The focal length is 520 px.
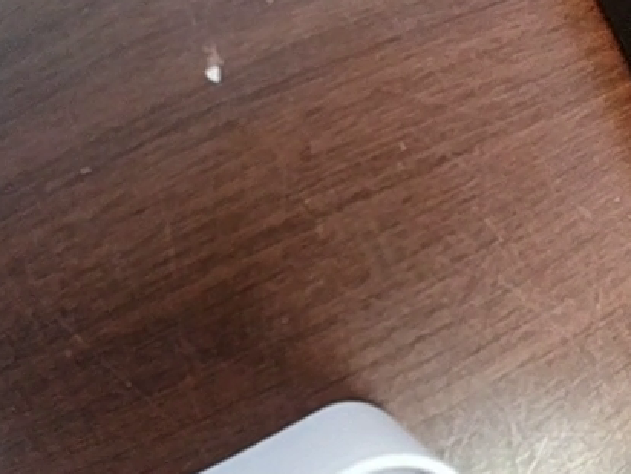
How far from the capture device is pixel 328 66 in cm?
11.0

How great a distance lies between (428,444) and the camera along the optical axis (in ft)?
0.334

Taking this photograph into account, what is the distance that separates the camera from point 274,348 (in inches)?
4.01

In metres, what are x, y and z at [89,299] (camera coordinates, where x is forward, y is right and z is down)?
(0.100, -0.047, 0.013)

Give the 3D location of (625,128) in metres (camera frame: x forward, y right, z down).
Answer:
(0.115, 0.080, -0.029)

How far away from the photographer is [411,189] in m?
0.108

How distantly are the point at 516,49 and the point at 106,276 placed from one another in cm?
10.8

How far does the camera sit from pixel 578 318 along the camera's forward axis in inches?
4.25

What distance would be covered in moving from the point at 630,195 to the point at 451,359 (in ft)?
0.206

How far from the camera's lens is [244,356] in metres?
0.101

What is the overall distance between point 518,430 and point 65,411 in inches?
3.90

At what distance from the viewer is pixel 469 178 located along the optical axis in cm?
10.9

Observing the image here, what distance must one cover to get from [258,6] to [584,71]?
0.083 meters

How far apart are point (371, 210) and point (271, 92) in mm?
33

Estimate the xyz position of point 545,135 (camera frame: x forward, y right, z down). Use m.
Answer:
(0.112, 0.054, -0.024)

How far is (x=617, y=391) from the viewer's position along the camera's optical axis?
0.107 m

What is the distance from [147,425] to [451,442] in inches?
2.53

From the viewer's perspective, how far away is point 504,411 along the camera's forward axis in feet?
0.341
